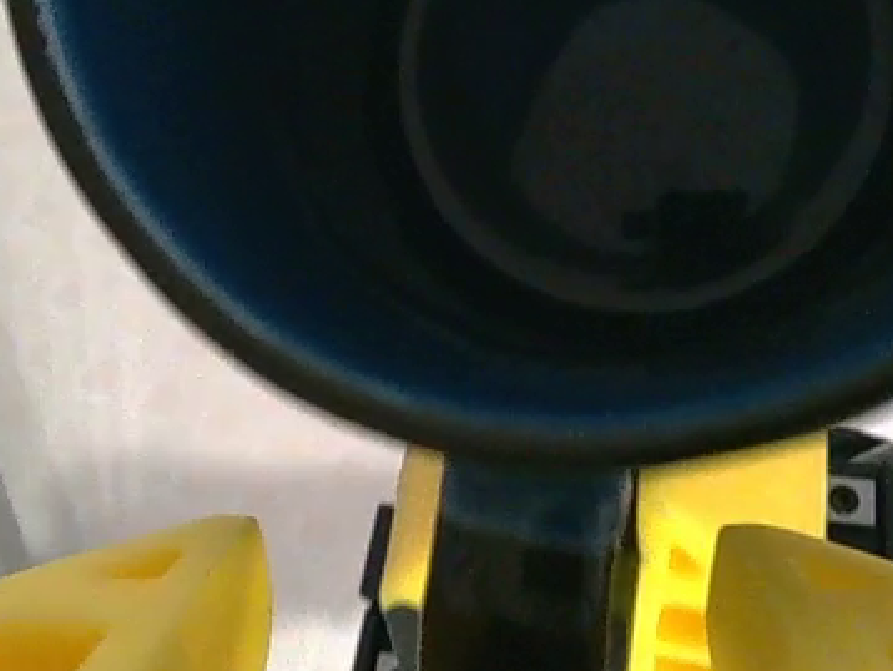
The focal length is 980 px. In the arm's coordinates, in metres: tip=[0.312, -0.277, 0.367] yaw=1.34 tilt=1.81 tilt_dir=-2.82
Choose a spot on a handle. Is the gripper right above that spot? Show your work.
Handle: pixel (517, 647)
Going straight down, the gripper lands: left of the image
Gap right in the image ≈ 0.001 m
Gap up in the image ≈ -0.021 m
Image right, in the arm's axes = (cos(yaw), sin(yaw)) = (cos(1.34), sin(1.34)) = (0.229, 0.973)
Image up, in the arm's axes = (-sin(yaw), cos(yaw)) = (-0.973, 0.229)
Move = gap right × image right + gap up × image up = 0.001 × (0.229, 0.973) + (-0.021) × (-0.973, 0.229) = (0.021, -0.004) m
New position = tip + move = (0.312, -0.277) + (0.021, -0.004) = (0.333, -0.281) m
Length of the move = √(0.021² + (-0.004)²) = 0.021 m
Lined up (within 0.02 m)? 0.021 ≥ 0.02, so no
